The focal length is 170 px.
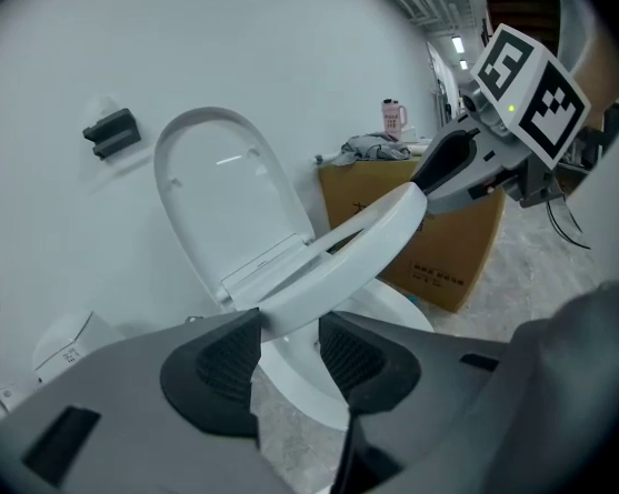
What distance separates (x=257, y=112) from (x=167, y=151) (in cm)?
44.6

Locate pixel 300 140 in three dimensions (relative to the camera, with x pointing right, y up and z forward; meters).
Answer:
(-0.035, 0.532, 0.737)

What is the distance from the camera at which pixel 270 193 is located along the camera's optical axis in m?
0.515

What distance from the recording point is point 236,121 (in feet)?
1.300

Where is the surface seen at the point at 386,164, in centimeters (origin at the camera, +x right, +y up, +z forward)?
(29.7, 30.4, 56.8)

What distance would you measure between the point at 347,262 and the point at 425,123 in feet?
8.917

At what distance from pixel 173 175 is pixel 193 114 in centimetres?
18.7

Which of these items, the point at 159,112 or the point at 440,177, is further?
the point at 159,112

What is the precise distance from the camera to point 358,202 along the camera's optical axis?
78.0 cm

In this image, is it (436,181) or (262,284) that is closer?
(436,181)

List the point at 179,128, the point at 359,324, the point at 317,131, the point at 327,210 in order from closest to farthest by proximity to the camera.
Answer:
the point at 359,324, the point at 179,128, the point at 317,131, the point at 327,210

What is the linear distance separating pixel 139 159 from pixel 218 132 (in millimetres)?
328

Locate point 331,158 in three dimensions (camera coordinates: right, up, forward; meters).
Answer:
(0.119, 0.440, 0.766)

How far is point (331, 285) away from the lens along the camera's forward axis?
0.096 meters

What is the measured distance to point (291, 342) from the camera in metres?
0.507

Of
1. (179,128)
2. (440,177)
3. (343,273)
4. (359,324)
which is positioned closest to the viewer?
(359,324)

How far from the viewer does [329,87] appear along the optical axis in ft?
2.369

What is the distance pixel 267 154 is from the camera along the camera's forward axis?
46.7cm

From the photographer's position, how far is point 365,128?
0.990 metres

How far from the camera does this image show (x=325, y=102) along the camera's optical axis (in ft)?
2.429

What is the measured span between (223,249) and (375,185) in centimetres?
62.5

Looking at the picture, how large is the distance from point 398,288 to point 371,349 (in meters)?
0.963
